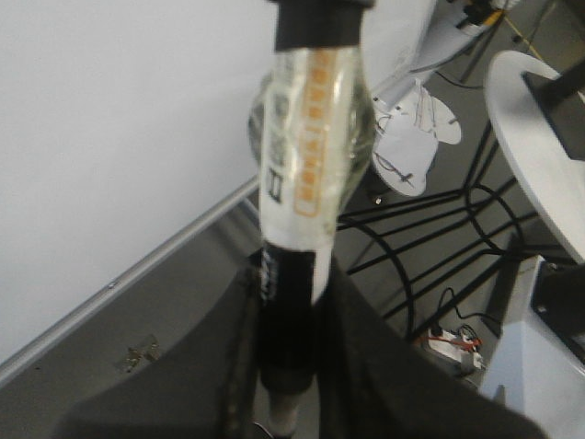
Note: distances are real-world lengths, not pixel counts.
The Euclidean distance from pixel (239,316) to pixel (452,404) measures 45 mm.
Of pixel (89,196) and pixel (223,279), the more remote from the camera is pixel (223,279).
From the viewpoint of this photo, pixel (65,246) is 273 mm away.
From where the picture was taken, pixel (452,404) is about 65 mm away.
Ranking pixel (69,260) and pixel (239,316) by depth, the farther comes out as pixel (69,260).
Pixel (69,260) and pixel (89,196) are 46 mm apart.
